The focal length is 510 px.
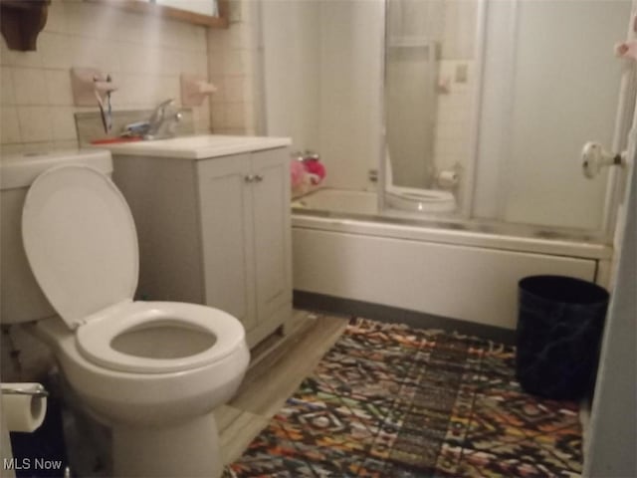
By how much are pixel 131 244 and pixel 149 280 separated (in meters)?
0.29

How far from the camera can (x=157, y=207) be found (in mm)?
1671

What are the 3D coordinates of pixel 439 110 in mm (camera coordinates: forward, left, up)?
(2785, -664, 708)

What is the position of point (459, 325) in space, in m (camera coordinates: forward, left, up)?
(2.14, -0.59, -0.36)

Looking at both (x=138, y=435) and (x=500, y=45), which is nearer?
(x=138, y=435)

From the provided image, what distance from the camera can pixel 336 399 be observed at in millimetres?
1709

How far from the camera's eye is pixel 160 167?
1.63 meters

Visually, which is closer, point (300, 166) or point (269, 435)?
point (269, 435)

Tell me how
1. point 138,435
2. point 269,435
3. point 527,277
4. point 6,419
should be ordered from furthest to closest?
point 527,277
point 269,435
point 138,435
point 6,419

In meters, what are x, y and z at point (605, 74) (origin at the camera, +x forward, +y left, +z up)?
(2.36, -1.33, 0.77)

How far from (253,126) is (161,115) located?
0.52 metres

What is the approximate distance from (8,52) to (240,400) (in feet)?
4.24

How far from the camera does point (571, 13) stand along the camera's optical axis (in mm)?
2365

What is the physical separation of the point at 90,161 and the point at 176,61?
35.7 inches

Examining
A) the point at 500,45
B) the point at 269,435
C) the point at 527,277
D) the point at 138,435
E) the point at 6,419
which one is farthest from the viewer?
the point at 500,45

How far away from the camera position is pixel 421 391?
175cm

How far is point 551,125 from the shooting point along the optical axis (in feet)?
8.23

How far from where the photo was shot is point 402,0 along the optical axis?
8.25ft

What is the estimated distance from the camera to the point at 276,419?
1605 millimetres

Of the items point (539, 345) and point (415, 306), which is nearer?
point (539, 345)

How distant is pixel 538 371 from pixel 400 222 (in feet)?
2.71

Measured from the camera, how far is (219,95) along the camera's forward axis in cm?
240

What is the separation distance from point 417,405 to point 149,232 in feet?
3.50
